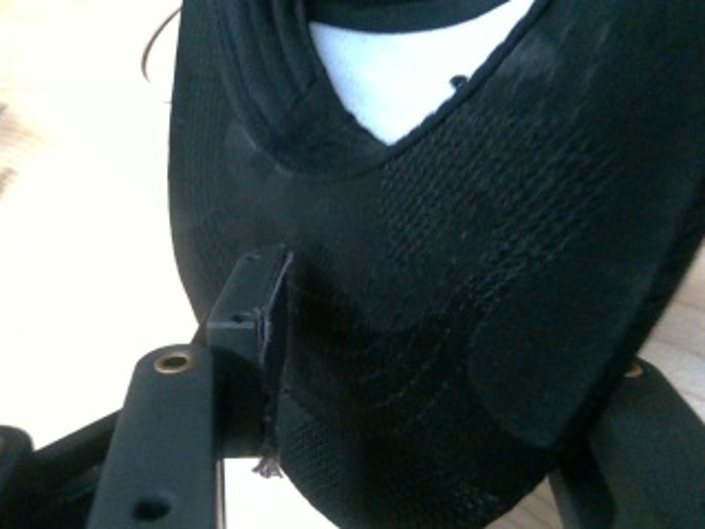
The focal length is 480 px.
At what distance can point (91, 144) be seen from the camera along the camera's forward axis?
254 millimetres

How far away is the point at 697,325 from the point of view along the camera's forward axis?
12.4cm

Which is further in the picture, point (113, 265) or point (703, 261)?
point (113, 265)

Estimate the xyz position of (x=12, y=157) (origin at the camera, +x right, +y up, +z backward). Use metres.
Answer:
(-0.206, 0.065, -0.275)

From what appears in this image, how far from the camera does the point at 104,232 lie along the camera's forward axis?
210 millimetres

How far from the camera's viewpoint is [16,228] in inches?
9.22

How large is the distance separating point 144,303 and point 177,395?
0.439ft

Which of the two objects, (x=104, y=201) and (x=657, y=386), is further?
(x=104, y=201)

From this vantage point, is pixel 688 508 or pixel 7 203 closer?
pixel 688 508

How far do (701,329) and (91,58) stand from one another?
1.185 feet

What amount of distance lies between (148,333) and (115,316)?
2.0 centimetres

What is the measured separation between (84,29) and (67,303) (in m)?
0.256

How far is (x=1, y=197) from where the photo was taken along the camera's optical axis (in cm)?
25.5

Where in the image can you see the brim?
(468, 221)

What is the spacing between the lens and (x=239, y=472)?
0.458ft

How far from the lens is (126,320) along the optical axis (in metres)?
0.180

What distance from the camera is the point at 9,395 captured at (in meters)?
0.178

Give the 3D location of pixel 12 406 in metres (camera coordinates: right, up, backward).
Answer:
(-0.131, -0.055, -0.175)
